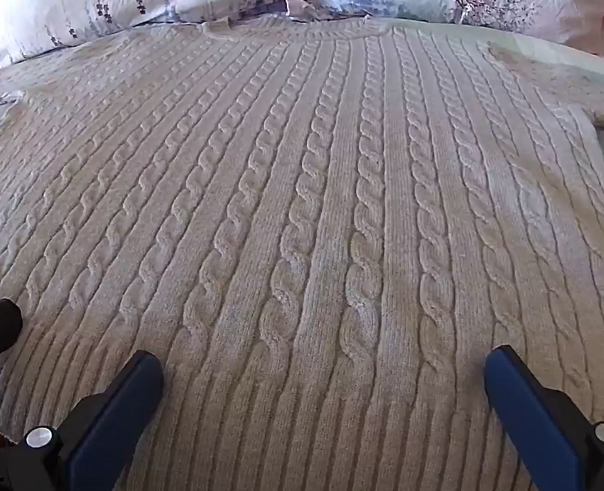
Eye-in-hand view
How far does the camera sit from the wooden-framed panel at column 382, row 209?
not found

Do you have the sweater in sight?
yes

